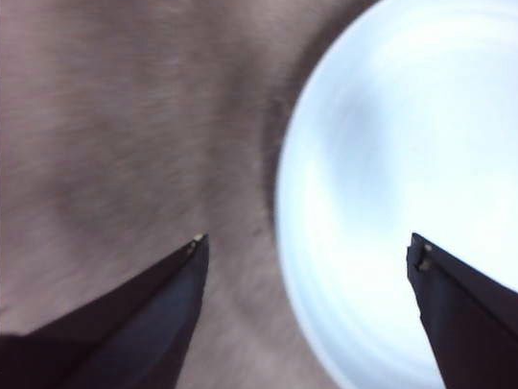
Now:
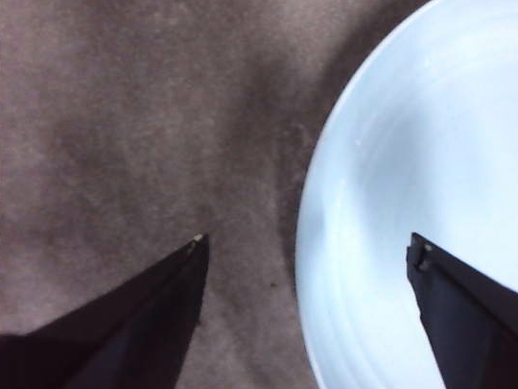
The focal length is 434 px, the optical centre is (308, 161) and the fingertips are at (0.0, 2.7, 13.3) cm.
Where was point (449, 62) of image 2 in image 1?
[402, 49]
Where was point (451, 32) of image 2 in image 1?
[404, 24]
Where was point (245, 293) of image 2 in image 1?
[231, 240]
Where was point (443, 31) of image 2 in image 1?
[398, 23]
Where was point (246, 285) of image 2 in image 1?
[232, 234]
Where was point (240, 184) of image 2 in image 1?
[229, 147]
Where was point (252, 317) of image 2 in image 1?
[238, 260]
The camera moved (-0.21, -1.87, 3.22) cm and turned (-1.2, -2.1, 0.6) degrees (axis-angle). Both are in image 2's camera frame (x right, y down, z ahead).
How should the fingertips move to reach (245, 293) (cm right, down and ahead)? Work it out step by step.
Same point in image 1: (231, 240)
Lens distortion: small
With the camera's turn undone = (231, 240) rotated by (1.2, 2.1, -0.6) degrees = (248, 231)
Disparity in y = 231 - 293 = -62 px
Pixels from centre = 231 - 161 = 70 px
Depth = (focal length * move down - pixels from centre * move ahead) / disparity = (434 * (-1.87) - 70 * 3.22) / (-62) = (-811.58 - 225.4) / (-62) = -1036.98 / (-62) = 16.7 cm
Right of the camera = (x - centre x) * depth / focal length = (245 - 308) * 16.7 / 434 = -2.4 cm
Down from the camera = (y - centre y) * depth / focal length = (293 - 161) * 16.7 / 434 = 5.1 cm
From the fingertips = (right, down, depth) - fingertips = (-2.4, 5.1, 16.7) - (0.0, 2.7, 13.3) = (-2.4, 2.4, 3.4) cm
Between the fingers? no
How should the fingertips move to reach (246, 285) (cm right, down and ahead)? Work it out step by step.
Same point in image 1: (232, 234)
Lens distortion: small
With the camera's turn undone = (232, 234) rotated by (1.2, 2.1, -0.6) degrees = (249, 225)
Disparity in y = 225 - 285 = -60 px
Pixels from centre = 225 - 161 = 64 px
Depth = (focal length * move down - pixels from centre * move ahead) / disparity = (434 * (-1.87) - 64 * 3.22) / (-60) = (-811.58 - 206.08) / (-60) = -1017.66 / (-60) = 17.0 cm
Right of the camera = (x - centre x) * depth / focal length = (246 - 308) * 17.0 / 434 = -2.4 cm
Down from the camera = (y - centre y) * depth / focal length = (285 - 161) * 17.0 / 434 = 4.9 cm
From the fingertips = (right, down, depth) - fingertips = (-2.4, 4.9, 17.0) - (0.0, 2.7, 13.3) = (-2.4, 2.2, 3.7) cm
Between the fingers? no
